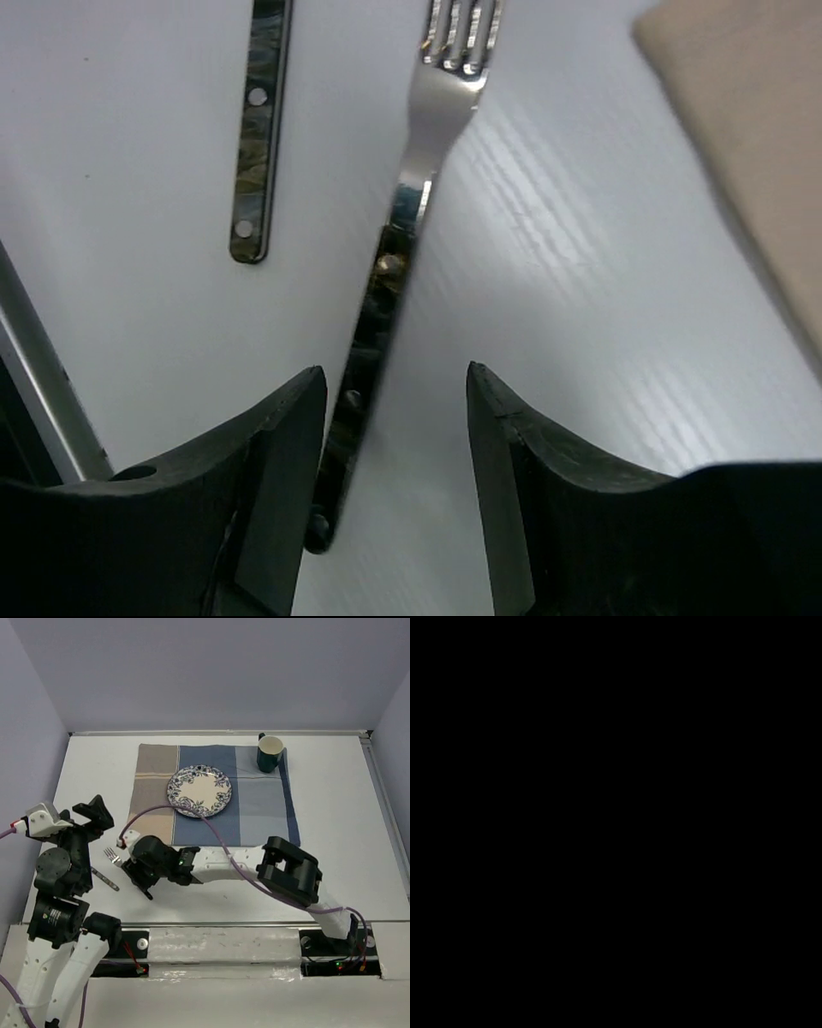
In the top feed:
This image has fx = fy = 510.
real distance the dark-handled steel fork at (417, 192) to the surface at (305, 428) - 8.5 centimetres
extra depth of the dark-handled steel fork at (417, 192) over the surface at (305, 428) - 4.6 centimetres
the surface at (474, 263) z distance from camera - 16.3 centimetres
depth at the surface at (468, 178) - 16.3 centimetres
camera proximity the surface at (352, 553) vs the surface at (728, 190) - the surface at (728, 190)
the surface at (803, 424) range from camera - 14.7 centimetres
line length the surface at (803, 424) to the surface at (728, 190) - 7.2 centimetres
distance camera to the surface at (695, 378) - 15.2 centimetres
